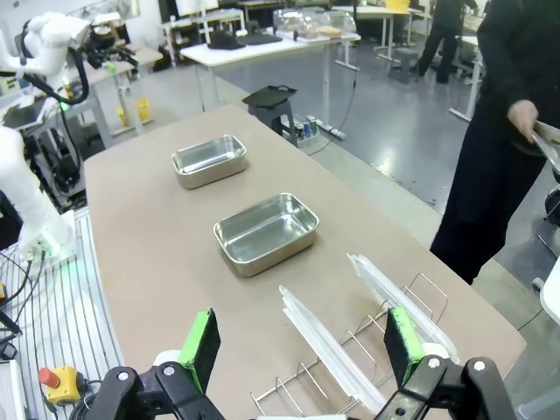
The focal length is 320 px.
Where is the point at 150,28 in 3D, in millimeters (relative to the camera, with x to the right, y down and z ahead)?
(-2204, -3239, 4418)

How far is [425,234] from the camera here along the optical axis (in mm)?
1798

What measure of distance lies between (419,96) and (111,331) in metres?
3.763

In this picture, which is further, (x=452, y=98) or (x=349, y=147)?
(x=452, y=98)

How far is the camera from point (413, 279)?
54.4 cm

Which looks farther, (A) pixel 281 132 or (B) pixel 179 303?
(A) pixel 281 132

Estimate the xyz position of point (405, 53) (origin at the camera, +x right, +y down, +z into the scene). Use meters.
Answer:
(1.860, -2.437, 4.007)

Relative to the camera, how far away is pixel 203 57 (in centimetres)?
165.2

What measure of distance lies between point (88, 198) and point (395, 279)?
2.692 ft

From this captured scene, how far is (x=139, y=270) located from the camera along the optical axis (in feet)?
1.978

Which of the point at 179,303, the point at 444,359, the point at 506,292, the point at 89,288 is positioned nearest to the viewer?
the point at 444,359

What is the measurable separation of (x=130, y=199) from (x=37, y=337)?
0.467m

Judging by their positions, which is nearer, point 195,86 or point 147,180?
point 147,180

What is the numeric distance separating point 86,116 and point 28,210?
2.765m

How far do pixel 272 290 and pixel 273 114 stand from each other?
200.9 cm

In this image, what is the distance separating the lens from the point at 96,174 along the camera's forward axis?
2.895ft

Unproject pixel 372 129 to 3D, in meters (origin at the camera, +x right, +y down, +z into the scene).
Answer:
(0.846, -0.818, 2.748)

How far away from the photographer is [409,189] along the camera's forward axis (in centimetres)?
211.8

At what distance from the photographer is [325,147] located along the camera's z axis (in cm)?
254.9

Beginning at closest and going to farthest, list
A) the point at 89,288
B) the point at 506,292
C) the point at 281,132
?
the point at 89,288, the point at 506,292, the point at 281,132

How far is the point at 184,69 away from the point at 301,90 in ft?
7.618

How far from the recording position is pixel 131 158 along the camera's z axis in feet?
3.054

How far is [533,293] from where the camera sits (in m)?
1.359
